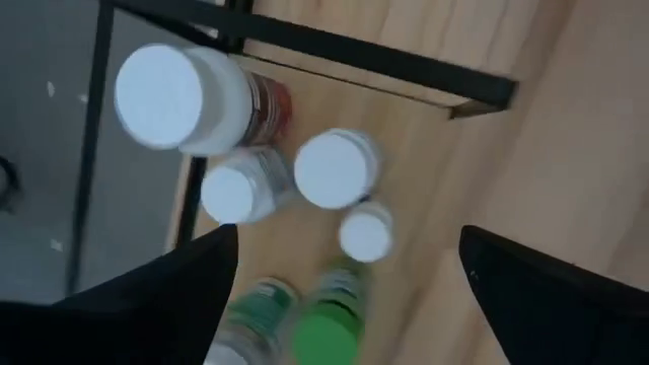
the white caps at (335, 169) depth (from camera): 185mm
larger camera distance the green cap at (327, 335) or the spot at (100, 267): the spot at (100, 267)
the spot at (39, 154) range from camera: 1463mm
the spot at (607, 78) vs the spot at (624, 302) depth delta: 205mm
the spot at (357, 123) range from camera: 268mm
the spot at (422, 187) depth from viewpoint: 311mm
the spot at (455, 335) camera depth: 326mm
